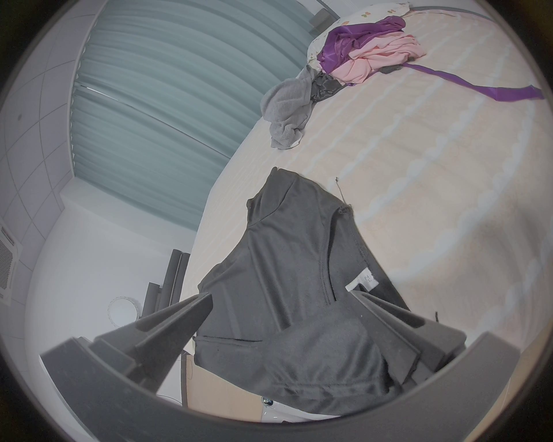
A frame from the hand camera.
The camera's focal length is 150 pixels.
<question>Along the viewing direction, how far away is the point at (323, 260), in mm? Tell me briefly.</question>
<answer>Looks like 174 mm.</answer>
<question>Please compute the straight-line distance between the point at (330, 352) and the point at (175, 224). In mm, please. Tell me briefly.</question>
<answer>Straight line: 2915 mm.</answer>
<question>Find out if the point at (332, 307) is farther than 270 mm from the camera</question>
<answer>no</answer>
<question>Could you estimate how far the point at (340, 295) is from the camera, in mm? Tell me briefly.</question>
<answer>It's 141 mm away.</answer>
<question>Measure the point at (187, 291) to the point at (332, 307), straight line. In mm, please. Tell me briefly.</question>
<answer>approx 851 mm</answer>
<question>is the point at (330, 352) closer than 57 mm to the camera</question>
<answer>no</answer>
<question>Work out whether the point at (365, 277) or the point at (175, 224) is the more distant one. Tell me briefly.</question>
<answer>The farther one is the point at (175, 224).</answer>
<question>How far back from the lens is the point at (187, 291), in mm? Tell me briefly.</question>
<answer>Its depth is about 710 mm.</answer>
